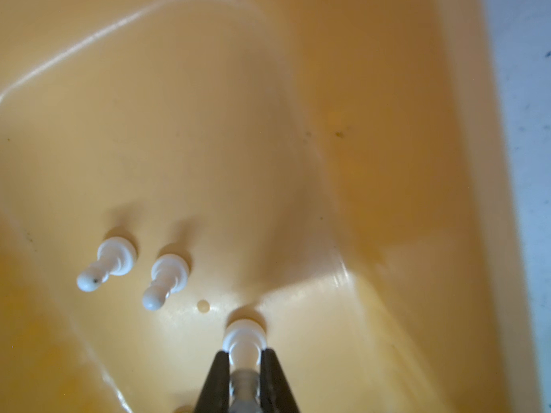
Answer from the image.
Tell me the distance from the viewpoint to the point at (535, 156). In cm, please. 11.0cm
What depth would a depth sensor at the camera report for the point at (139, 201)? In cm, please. 10.4cm
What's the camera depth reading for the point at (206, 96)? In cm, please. 9.6cm
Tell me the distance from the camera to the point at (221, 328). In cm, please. 12.0cm
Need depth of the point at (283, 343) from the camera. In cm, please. 12.4cm
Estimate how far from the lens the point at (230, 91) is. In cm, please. 9.6cm
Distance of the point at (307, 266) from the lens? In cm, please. 11.4cm
